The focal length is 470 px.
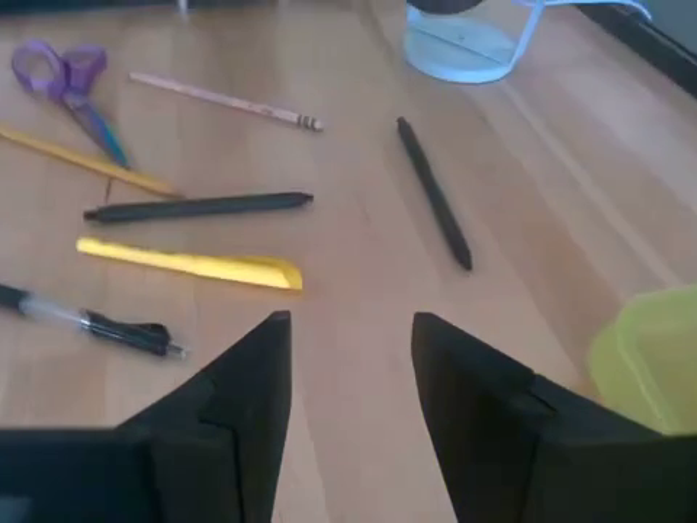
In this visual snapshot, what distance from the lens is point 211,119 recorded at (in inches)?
14.06

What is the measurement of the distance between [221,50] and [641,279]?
379 mm

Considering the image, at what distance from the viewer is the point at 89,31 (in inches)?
17.20

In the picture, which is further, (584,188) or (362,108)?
(362,108)

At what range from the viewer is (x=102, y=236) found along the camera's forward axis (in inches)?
10.87

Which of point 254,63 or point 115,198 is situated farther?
point 254,63

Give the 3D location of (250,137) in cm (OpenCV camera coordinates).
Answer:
(-7.4, -9.2, 34.5)

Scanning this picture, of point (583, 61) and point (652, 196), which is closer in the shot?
point (652, 196)

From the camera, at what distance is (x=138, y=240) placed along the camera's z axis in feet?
0.907

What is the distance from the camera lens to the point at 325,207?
11.97 inches

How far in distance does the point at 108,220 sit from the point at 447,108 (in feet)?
0.880

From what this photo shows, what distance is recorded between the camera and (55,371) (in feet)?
0.722

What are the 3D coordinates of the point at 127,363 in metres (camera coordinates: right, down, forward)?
(-0.110, 0.051, 0.226)

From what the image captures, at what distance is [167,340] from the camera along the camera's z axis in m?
0.231

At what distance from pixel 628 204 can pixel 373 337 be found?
203 millimetres

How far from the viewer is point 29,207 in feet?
0.944

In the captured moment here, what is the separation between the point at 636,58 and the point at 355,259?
1.187 feet

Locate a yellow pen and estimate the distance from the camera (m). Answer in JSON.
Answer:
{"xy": [192, 265], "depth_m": 0.260}
